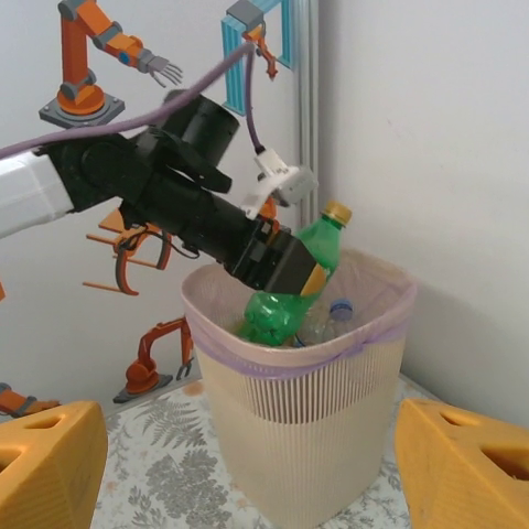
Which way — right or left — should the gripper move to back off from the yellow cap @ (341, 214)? Left.
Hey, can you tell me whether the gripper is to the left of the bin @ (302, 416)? Yes.
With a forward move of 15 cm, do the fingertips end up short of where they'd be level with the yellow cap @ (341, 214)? Yes.
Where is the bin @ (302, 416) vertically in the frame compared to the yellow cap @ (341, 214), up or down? Down.
